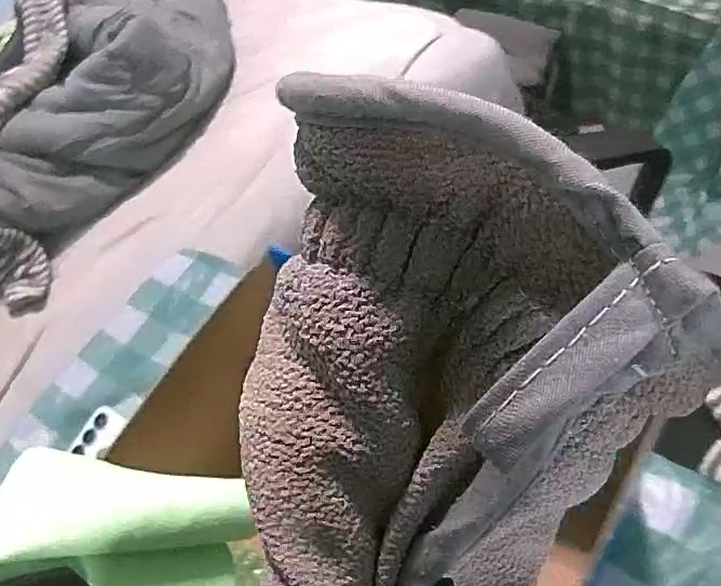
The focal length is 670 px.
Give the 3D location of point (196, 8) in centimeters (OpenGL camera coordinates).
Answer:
(-31.5, 57.8, -121.2)

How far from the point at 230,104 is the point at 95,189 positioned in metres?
0.29

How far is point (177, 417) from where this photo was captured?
13.56 inches

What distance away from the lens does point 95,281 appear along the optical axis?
97.0cm

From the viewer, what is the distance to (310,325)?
0.352 feet

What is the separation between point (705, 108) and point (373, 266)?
4.655 ft

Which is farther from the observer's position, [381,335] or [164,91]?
[164,91]

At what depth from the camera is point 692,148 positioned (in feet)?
4.35

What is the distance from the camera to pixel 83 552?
0.15 meters

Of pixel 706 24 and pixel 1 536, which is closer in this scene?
pixel 1 536

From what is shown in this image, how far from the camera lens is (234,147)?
41.99 inches

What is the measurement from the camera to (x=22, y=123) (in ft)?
3.23

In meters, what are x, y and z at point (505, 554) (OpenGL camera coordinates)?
(0.026, -0.046, -0.111)

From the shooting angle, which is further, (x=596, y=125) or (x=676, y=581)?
(x=596, y=125)

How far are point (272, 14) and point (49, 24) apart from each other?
478mm

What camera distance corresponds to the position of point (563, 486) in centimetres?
10.6

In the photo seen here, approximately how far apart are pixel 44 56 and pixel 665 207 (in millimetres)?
1270
